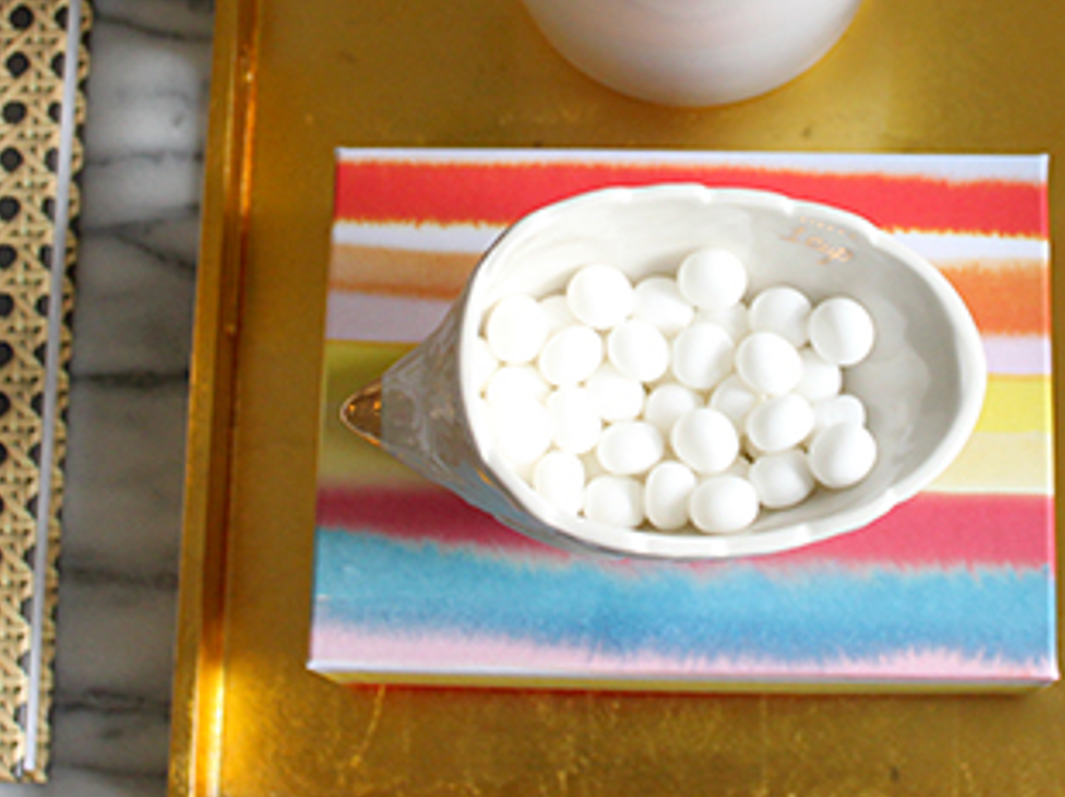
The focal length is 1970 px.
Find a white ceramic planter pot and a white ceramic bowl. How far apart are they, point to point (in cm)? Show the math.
White ceramic planter pot: pixel (695, 12), depth ≈ 49.5 cm
White ceramic bowl: pixel (771, 249), depth ≈ 49.0 cm
Offset across the image ≈ 6.2 cm
Depth offset = 49.5 - 49.0 = 0.5 cm
Straight-line distance = sqrt(offset across the image^2 + depth offset^2) = sqrt(6.2^2 + 0.5^2) = 6.2 cm
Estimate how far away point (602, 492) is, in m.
0.48
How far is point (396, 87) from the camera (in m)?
0.60
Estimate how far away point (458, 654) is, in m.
0.54
